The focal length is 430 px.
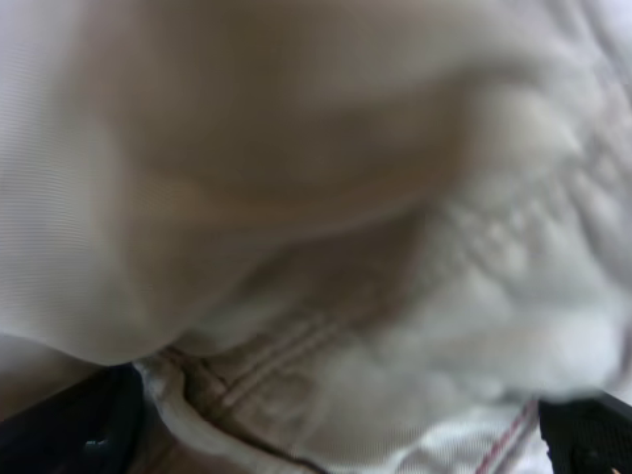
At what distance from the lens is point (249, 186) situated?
9.1 centimetres

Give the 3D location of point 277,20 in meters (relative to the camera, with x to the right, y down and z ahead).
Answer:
(-0.008, -0.043, 0.085)

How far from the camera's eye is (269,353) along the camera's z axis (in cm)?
9.4

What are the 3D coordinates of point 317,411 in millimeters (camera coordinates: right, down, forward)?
(1, 39, 95)

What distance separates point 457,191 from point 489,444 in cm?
6.1

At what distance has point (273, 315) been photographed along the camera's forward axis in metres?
0.09

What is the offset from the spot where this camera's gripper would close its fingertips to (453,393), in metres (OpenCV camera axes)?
(0.026, 0.001, 0.000)

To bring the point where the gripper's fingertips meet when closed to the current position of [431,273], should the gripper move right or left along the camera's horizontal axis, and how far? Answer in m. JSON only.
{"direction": "right", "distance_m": 0.020}

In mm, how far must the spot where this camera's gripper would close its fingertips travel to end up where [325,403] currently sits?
4

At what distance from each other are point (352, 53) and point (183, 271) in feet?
0.19

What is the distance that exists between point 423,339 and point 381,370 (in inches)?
0.46

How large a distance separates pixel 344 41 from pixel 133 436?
9.6cm

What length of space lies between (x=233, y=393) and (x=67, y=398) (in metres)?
0.03

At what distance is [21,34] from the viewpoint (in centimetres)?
8.6

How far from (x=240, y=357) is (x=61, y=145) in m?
0.06

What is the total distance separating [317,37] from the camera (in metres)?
0.09

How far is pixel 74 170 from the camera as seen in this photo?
0.09 m

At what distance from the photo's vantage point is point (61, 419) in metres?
0.07

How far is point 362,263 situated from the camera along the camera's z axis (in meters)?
0.09

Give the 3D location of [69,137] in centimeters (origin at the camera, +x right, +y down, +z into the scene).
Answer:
(-5.0, -2.0, 8.9)

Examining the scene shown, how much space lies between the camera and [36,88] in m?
0.09
